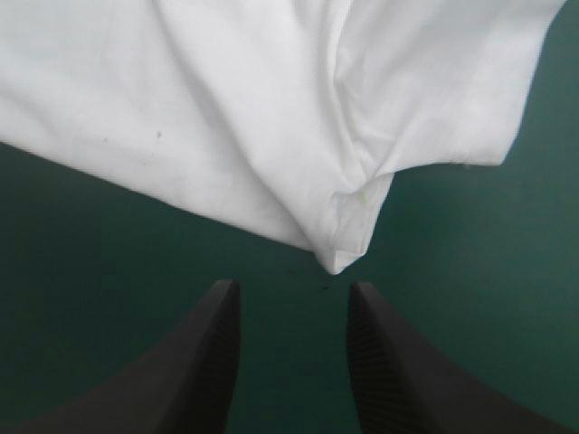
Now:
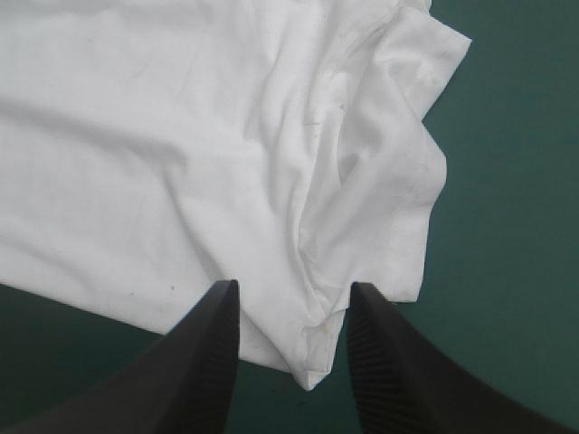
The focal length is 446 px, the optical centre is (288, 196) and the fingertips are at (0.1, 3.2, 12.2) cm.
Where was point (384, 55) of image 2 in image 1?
out of view
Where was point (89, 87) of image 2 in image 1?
out of view
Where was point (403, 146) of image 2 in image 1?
out of view
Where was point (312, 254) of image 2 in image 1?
[355, 87]
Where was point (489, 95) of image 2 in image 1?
out of view
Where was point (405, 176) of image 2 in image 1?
out of view
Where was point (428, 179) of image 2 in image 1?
out of view
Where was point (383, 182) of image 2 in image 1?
out of view
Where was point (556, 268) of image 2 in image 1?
out of view
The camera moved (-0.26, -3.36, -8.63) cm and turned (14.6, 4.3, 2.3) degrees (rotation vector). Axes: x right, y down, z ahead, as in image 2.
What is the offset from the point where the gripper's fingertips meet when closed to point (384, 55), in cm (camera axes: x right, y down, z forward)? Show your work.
Match in image 1: out of view, so can't triangulate
Depth by eye ≈ 27.4 cm
Right of the camera = (x − centre x) × depth ÷ focal length = (384 − 288) × 27.4 ÷ 446 = 5.9 cm
Down from the camera = (y − centre y) × depth ÷ focal length = (55 − 196) × 27.4 ÷ 446 = -8.7 cm
From the fingertips = (right, down, depth) − fingertips = (5.9, -8.7, 27.4) − (0.1, 3.2, 12.2) = (5.8, -11.9, 15.2) cm
If I closed now, would that point be between the fingertips? no
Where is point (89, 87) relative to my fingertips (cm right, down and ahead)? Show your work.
Match in image 1: out of view, so can't triangulate
Depth by eye ≈ 32.2 cm
Right of the camera = (x − centre x) × depth ÷ focal length = (89 − 288) × 32.2 ÷ 446 = -14.4 cm
Down from the camera = (y − centre y) × depth ÷ focal length = (87 − 196) × 32.2 ÷ 446 = -7.9 cm
From the fingertips = (right, down, depth) − fingertips = (-14.4, -7.9, 32.2) − (0.1, 3.2, 12.2) = (-14.5, -11.1, 20.0) cm
If I closed now, would that point be between the fingertips? no
